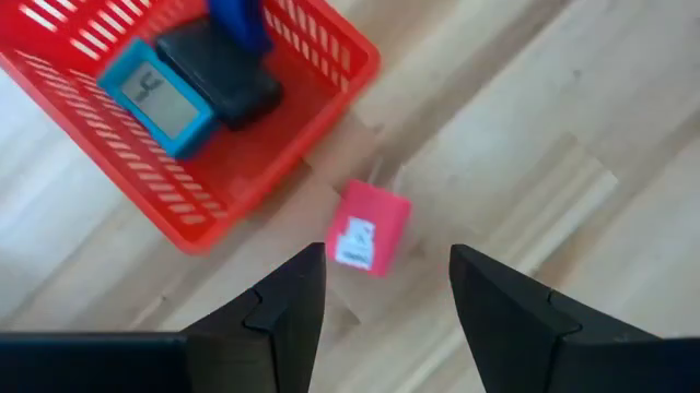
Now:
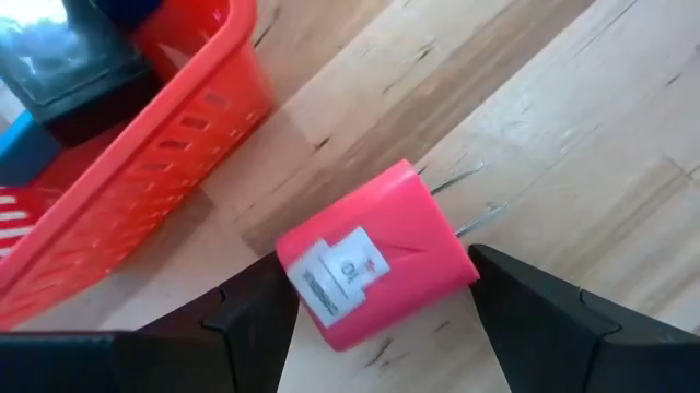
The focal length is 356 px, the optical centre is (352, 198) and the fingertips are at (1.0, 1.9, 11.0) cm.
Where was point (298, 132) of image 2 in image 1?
[360, 123]
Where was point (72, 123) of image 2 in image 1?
[241, 120]
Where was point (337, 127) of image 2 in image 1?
[386, 119]
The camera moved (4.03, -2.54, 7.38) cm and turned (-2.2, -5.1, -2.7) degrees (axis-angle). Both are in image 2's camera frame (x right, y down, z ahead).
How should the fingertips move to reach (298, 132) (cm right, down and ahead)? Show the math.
In image 1: (360, 123)
Lens distortion: small
Without the rotation = (360, 123) rotated by (2.2, 5.1, 2.7) degrees = (396, 109)
Disparity in x = 396 - 298 = 98 px
Pixels from centre = 396 - 352 = 44 px
Depth = (focal length * move right - pixels from centre * move ahead) / disparity = (356 * 4.03 - 44 * 7.38) / 98 = (1434.68 - 324.72) / 98 = 1109.96 / 98 = 11.3 cm
Right of the camera = (x - centre x) * depth / focal length = (298 - 352) * 11.3 / 356 = -1.7 cm
Down from the camera = (y - centre y) * depth / focal length = (132 - 198) * 11.3 / 356 = -2.1 cm
From the fingertips = (right, down, depth) - fingertips = (-1.7, -2.1, 11.3) - (1.0, 1.9, 11.0) = (-2.7, -4.0, 0.3) cm
If I closed now, would that point be between the fingertips? no
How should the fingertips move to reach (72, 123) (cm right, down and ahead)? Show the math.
In image 1: (241, 120)
Lens distortion: small
Without the rotation = (241, 120) rotated by (2.2, 5.1, 2.7) degrees = (278, 103)
Disparity in x = 278 - 72 = 206 px
Pixels from centre = 278 - 352 = -74 px
Depth = (focal length * move right - pixels from centre * move ahead) / disparity = (356 * 4.03 - (-74) * 7.38) / 206 = (1434.68 - (-546.12)) / 206 = 1980.8 / 206 = 9.6 cm
Right of the camera: about -7.7 cm
Down from the camera: about -2.1 cm
From the fingertips = (right, down, depth) - fingertips = (-7.7, -2.1, 9.6) - (1.0, 1.9, 11.0) = (-8.7, -4.0, -1.4) cm
If I closed now, would that point be between the fingertips? no
